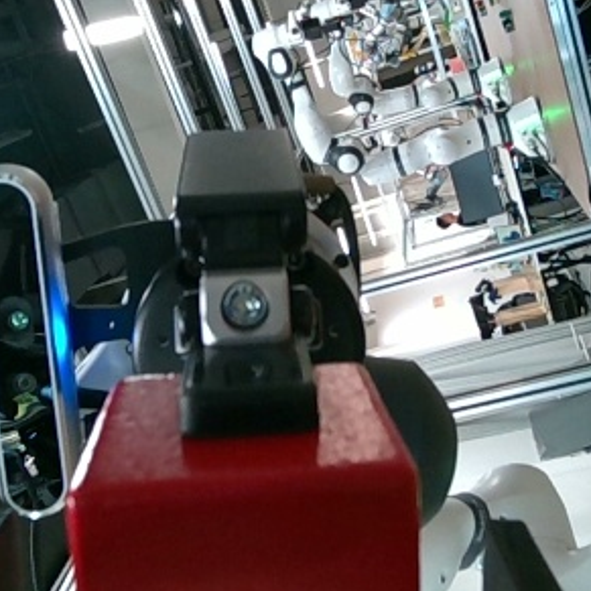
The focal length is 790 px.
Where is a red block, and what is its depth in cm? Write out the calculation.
Pixel: (248, 567)
Opposite edges: (72, 551), (417, 547)
Apparent size = √((417 - 72)² + (551 - 547)²) = 345 px
True size ≈ 4.7 cm
Distance = focal length · true size / apparent size = 790 · 4.7 / 345 = 10.8 cm
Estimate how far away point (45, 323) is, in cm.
24.8
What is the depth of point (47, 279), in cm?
24.4
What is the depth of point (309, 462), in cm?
10.9
